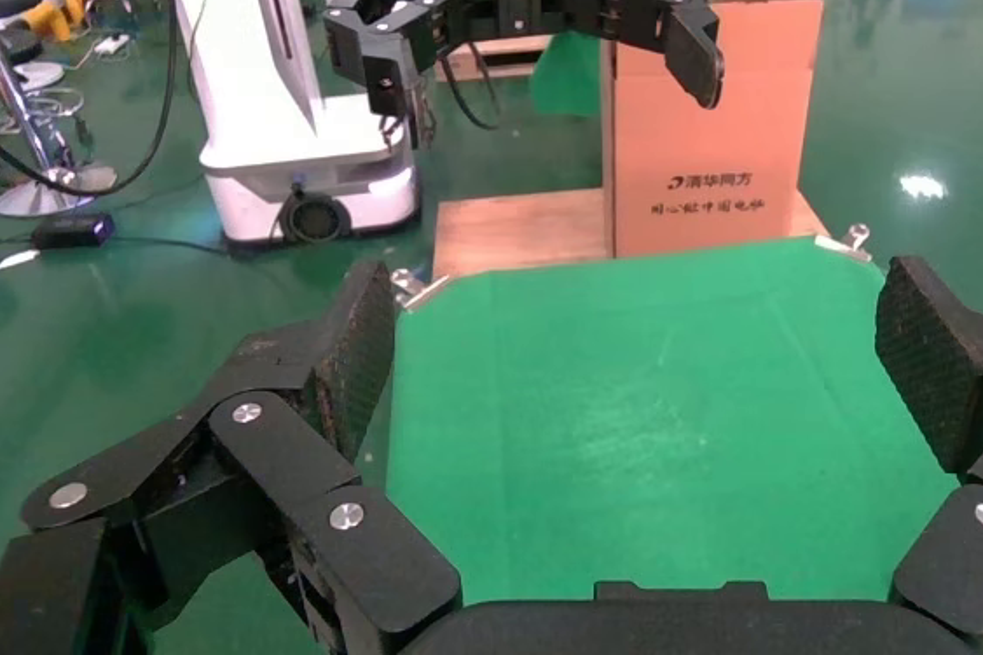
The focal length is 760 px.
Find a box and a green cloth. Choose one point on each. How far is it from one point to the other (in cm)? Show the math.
Box: at (702, 165), depth ≈ 165.0 cm
Green cloth: at (655, 435), depth ≈ 74.2 cm
Difference across the image ≈ 39.9 cm
Depth difference = 165.0 - 74.2 = 90.8 cm
Total distance = √(difference across the image² + depth difference²) = √(39.9² + 90.8²) = 99.2 cm
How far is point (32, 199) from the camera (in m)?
2.652
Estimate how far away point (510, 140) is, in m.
2.816
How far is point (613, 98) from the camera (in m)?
1.552
